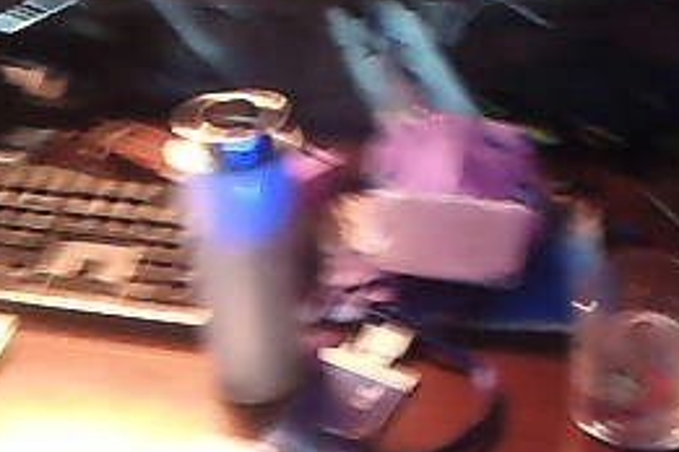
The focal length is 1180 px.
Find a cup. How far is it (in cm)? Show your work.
Position in the image: (651, 310)
Edges: (625, 448), (660, 254)
Size in the image = sqrt((660 - 625)^2 + (448 - 254)^2) = 197 px
Real size: about 11.7 cm
Depth = focal length * real size / size in the image = 1180 * 11.7 / 197 = 70.1 cm
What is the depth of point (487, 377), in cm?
75.3
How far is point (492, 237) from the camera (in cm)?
78.0
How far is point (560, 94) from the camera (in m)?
0.983
